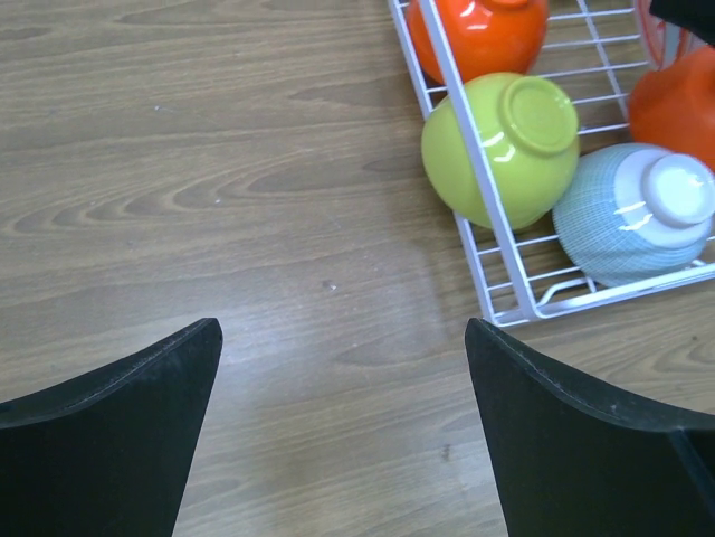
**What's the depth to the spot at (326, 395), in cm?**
32.0 centimeters or so.

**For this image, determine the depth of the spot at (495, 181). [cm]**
27.1 centimeters, roughly.

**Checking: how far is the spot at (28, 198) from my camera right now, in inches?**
It's roughly 12.7 inches from the lens.

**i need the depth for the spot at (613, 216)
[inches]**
Somewhere near 11.3 inches.

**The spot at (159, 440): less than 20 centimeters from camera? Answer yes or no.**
Yes.

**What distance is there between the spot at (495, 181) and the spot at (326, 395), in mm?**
They're about 189 millimeters apart.

